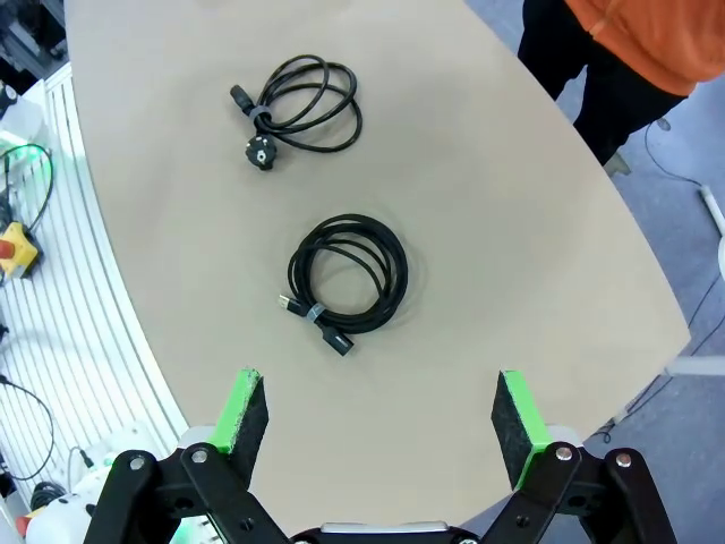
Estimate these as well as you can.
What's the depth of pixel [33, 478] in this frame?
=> 55.2 centimeters
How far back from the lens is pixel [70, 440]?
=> 56.6 centimeters
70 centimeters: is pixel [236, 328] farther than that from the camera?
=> Nope
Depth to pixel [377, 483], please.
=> 41.6 centimeters
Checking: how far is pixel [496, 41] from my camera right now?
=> 50.2 centimeters
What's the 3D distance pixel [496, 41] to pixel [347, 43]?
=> 21.3 centimeters
